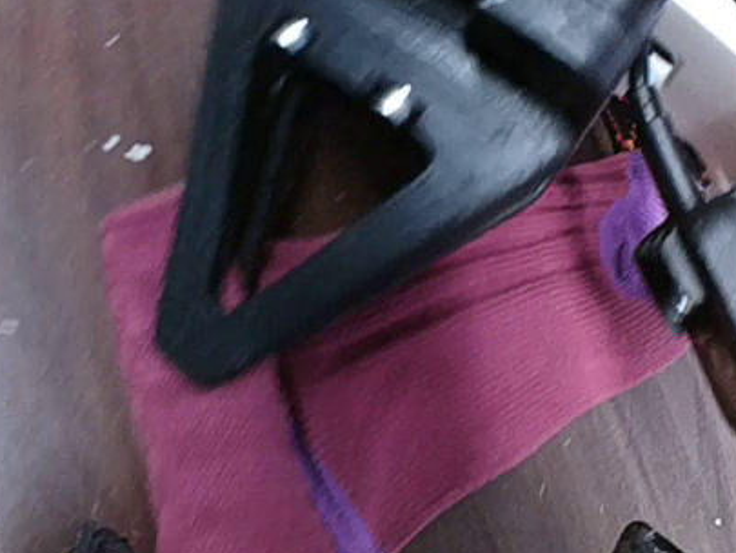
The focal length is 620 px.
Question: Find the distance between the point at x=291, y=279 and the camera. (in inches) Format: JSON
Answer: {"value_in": 4.2}

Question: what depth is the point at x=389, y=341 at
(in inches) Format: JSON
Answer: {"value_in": 6.0}

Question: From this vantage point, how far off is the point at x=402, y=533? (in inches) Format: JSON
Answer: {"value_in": 5.6}

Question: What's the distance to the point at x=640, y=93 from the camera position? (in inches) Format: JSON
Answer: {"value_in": 4.0}

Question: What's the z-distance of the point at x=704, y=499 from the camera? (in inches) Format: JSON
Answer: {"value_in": 7.7}

